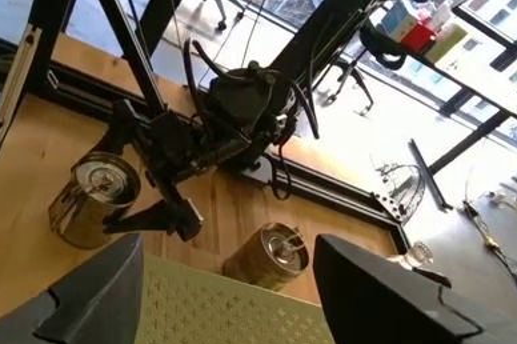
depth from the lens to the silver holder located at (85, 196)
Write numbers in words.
Forty-five centimetres

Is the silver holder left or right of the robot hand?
Left

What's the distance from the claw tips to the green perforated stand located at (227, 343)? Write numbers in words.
Twenty-seven centimetres

